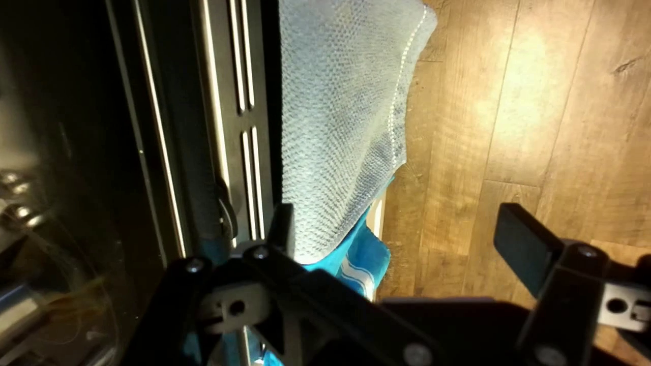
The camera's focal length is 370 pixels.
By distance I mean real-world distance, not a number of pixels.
The direct distance between the spot at pixel (433, 278) and the spot at pixel (87, 283) works out to 119.0 centimeters.
The difference in camera distance, the spot at pixel (463, 294) minus the spot at pixel (87, 283), is 99.6 centimeters.
The camera is separated from the spot at pixel (553, 38) by 89.8 centimeters.
Along the camera's viewing axis, the spot at pixel (106, 155) is 22.4 centimeters out.
From the viewpoint of this photo, the spot at pixel (452, 123) is 106.4 centimeters away.
The spot at pixel (452, 123) and the spot at pixel (319, 315) are 106.2 centimeters apart.
For the spot at pixel (319, 315) versus the spot at pixel (433, 278), the deeper object is the spot at pixel (433, 278).
